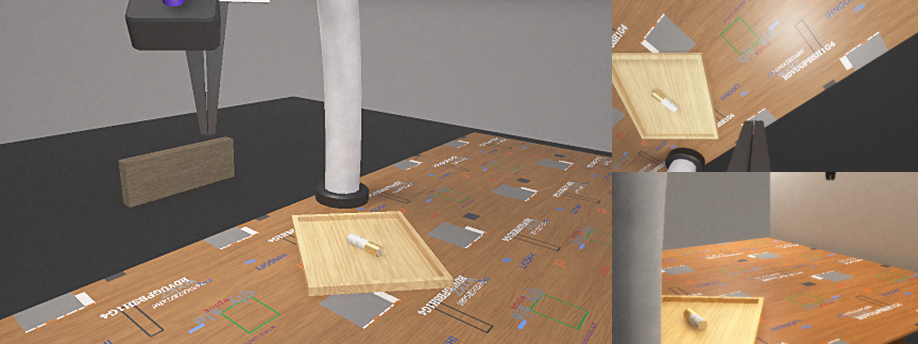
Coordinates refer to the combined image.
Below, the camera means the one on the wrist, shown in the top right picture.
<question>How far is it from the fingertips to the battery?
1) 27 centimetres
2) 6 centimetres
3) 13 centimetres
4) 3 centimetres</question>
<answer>1</answer>
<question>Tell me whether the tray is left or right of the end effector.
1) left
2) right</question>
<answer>1</answer>
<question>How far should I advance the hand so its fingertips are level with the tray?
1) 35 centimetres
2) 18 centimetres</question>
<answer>2</answer>
